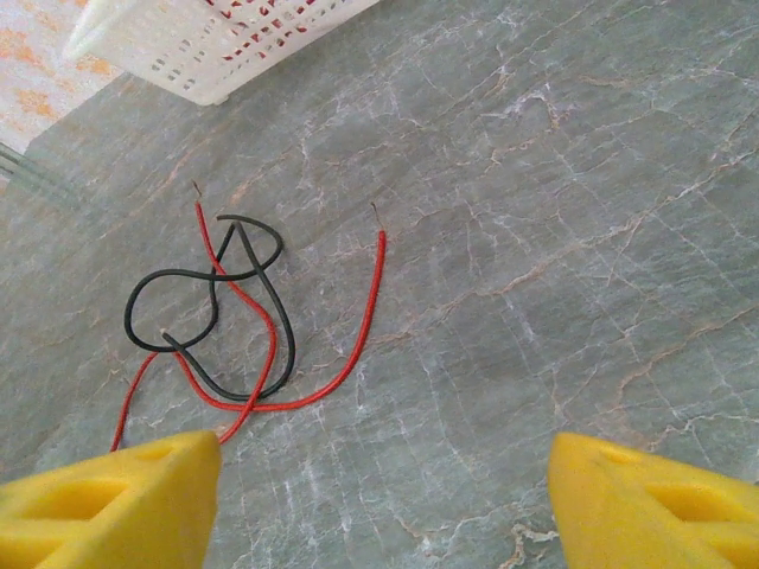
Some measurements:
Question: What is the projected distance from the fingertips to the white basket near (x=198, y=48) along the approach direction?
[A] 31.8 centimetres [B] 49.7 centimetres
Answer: [A]

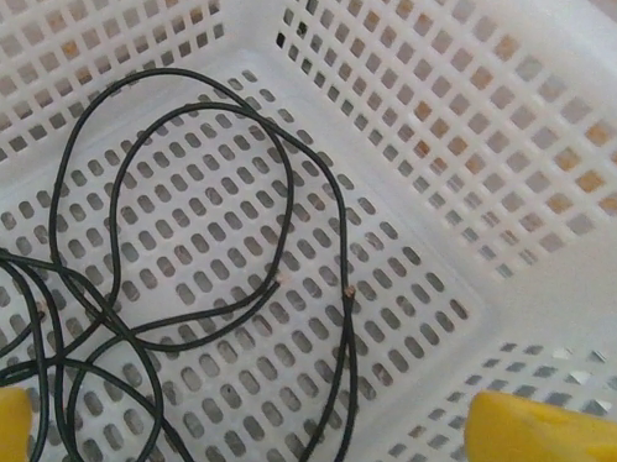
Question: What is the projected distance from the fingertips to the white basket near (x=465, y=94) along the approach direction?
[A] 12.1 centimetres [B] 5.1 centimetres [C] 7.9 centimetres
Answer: [A]

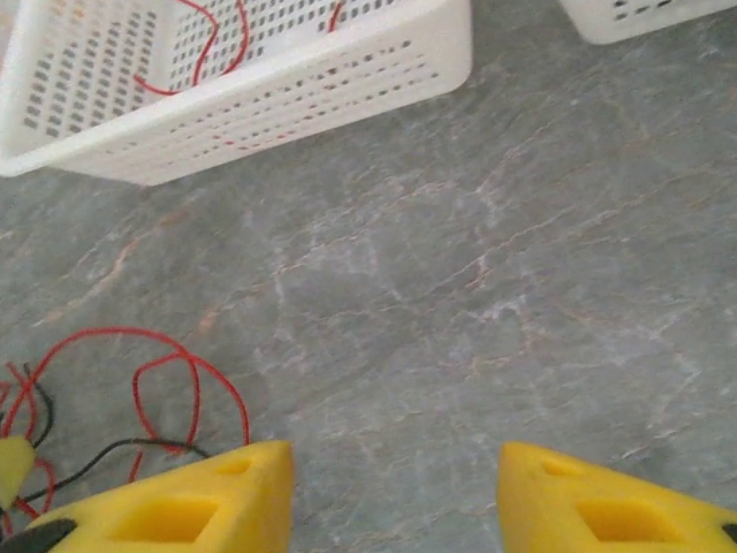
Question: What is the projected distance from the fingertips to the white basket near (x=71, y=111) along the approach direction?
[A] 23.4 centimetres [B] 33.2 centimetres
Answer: [B]

